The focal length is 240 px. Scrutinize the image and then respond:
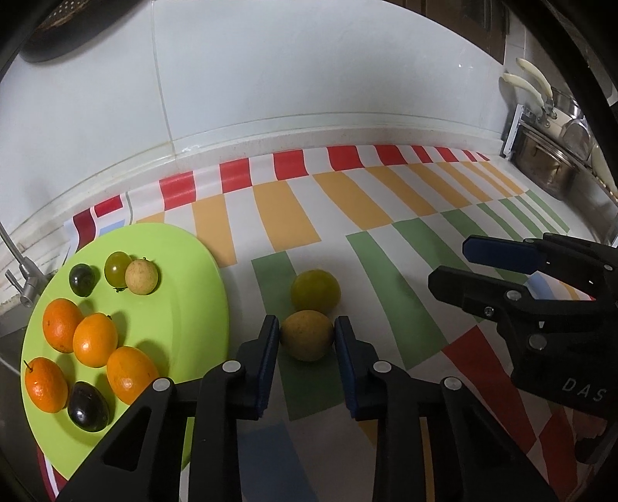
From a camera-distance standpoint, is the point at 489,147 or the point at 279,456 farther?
the point at 489,147

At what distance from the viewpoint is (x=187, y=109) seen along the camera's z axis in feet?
0.638

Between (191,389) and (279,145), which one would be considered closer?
(191,389)

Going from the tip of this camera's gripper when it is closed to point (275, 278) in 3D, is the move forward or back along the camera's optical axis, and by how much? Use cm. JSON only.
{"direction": "forward", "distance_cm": 3.2}

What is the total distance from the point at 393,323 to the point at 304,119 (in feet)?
0.831

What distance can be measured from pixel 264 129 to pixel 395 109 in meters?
0.201

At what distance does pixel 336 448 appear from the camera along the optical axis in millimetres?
90

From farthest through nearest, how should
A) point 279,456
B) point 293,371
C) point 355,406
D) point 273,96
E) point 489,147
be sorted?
point 489,147 → point 273,96 → point 293,371 → point 279,456 → point 355,406

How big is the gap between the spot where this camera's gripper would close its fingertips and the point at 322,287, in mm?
23

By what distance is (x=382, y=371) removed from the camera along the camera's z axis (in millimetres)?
74

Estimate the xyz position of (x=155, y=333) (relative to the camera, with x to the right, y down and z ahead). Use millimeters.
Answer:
(-96, 45, 124)

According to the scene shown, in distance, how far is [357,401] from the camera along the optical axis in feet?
0.219

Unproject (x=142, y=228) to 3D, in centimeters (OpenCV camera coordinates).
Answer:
(-14.4, -3.0, 17.1)

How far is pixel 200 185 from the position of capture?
23.7cm

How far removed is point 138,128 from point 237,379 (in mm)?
271

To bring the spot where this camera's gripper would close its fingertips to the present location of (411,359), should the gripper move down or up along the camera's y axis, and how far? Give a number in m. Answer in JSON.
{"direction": "down", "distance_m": 0.022}

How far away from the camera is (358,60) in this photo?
0.214 meters

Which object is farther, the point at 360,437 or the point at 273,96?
the point at 273,96

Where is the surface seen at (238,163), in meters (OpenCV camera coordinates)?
(-0.077, -0.113, 0.246)

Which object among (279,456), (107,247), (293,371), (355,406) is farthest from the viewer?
(107,247)

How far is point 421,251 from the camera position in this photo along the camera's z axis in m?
0.181

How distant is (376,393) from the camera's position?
2.72 inches

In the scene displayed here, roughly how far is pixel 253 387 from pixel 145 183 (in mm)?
257

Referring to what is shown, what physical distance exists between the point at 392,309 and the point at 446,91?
0.398 m

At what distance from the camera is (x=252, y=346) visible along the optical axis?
3.68 inches

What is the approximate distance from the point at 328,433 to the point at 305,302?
7.3 centimetres

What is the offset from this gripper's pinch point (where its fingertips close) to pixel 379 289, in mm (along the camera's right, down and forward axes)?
(50, -16, 25)
